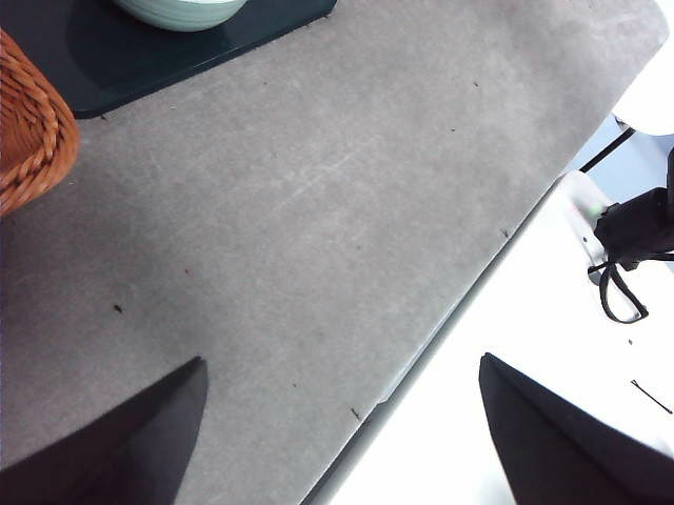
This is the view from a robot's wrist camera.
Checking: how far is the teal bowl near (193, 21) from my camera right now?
about 0.307 metres
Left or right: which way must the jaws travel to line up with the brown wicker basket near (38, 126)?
left
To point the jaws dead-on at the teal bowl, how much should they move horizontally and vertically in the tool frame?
left by 0.098 metres, up by 0.102 metres
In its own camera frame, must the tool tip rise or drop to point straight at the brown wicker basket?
up
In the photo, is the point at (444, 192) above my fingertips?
yes
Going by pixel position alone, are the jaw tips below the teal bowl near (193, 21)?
yes
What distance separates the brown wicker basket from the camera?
about 0.223 metres
